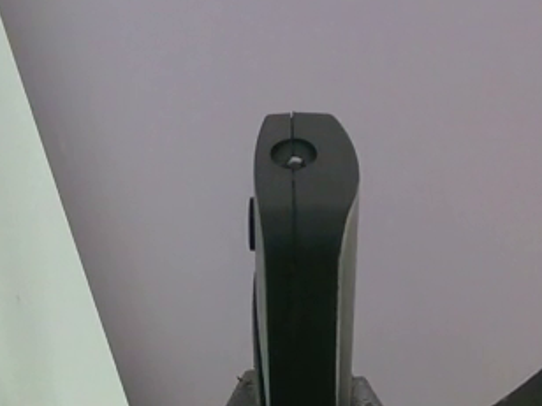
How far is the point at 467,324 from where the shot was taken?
73.4cm

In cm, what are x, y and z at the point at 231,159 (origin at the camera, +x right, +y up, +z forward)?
(-4.1, 4.5, 74.4)

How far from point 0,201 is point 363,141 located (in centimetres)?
35.8

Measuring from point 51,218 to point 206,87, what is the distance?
208mm

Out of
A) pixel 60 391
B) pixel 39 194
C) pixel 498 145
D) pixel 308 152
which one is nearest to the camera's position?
pixel 308 152

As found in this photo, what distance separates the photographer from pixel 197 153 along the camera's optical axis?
0.745 m

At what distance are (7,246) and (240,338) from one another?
289mm

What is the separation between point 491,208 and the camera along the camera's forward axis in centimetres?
72.4

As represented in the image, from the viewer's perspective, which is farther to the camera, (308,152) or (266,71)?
(266,71)

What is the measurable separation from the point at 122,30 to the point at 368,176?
295mm

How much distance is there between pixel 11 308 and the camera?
1.733ft

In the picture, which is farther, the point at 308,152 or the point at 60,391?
the point at 60,391

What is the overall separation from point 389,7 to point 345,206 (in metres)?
0.683

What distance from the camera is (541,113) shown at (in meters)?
0.714

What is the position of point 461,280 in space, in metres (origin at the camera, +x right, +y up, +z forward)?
(0.208, -0.084, 0.731)

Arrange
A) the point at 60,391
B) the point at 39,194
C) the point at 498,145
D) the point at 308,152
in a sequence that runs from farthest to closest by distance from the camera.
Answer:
the point at 498,145, the point at 39,194, the point at 60,391, the point at 308,152

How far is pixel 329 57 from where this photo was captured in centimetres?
73.1

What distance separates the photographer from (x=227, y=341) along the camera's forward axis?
758 millimetres

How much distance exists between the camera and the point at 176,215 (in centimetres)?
75.0

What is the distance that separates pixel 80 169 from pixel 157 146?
8.5 cm

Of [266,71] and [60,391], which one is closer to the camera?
[60,391]

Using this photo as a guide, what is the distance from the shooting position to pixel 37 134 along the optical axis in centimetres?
70.3

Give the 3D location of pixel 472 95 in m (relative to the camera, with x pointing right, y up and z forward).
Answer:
(0.210, 0.111, 0.718)
